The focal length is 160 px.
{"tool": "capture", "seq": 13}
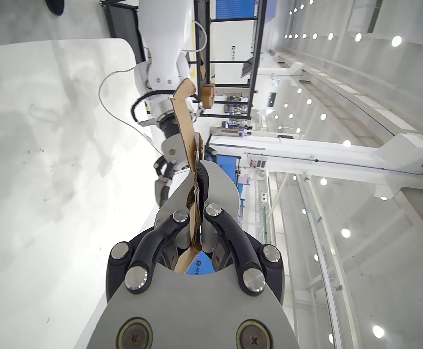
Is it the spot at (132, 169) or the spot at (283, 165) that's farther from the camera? It would be the spot at (283, 165).
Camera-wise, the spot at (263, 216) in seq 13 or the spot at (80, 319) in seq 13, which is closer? The nearer one is the spot at (80, 319) in seq 13.
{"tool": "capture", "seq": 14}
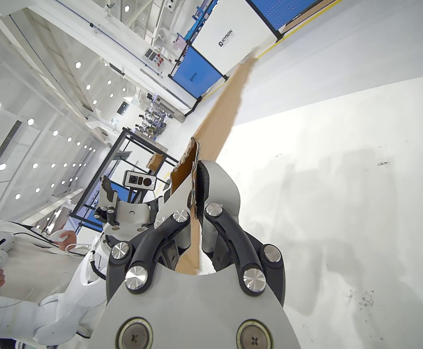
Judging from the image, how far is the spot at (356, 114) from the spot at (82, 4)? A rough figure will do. I get 3.9 m.
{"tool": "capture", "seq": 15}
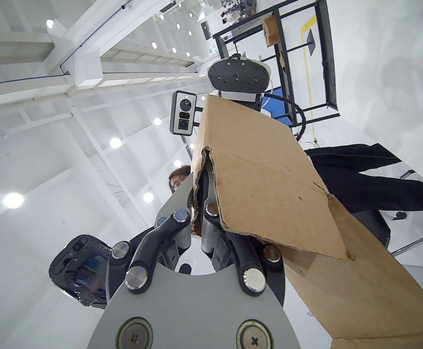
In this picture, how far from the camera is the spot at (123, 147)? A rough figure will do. Estimated at 3.5 m.
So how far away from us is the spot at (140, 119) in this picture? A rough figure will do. About 3.9 m from the camera.
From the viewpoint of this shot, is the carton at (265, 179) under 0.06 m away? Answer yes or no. no
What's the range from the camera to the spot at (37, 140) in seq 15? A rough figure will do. 2.3 m.
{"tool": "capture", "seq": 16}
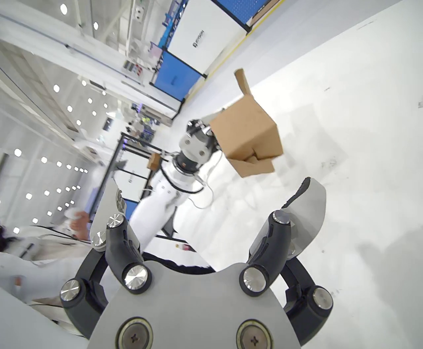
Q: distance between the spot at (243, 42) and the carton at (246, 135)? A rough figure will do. ~3.0 m
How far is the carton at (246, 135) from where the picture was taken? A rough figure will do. About 0.2 m.
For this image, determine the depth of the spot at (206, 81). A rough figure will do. Roughly 3.2 m from the viewpoint.
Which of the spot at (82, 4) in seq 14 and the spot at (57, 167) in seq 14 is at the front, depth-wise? The spot at (82, 4) in seq 14 is nearer the lens.
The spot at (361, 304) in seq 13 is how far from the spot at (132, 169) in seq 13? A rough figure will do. I'd say 4.8 m.
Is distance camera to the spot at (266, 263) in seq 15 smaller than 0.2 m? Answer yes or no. yes
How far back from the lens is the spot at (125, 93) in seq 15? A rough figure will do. I'd estimate 3.7 m.
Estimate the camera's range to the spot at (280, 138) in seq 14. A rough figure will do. The depth is 0.4 m.
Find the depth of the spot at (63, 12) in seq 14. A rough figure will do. About 2.1 m.
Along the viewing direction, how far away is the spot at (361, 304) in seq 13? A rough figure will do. I'd estimate 2.7 m.
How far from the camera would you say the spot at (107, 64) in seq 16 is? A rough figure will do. I'd say 3.0 m.
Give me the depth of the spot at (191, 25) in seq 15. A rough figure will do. Somewhere near 5.1 m.
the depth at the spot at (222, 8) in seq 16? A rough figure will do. It's roughly 2.2 m from the lens.
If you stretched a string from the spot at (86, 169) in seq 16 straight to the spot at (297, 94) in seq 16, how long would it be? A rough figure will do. It's about 6.5 m.
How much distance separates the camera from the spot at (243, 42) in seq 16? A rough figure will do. The depth is 2.4 m.
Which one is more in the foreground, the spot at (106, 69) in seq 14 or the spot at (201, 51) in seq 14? The spot at (201, 51) in seq 14, I think.
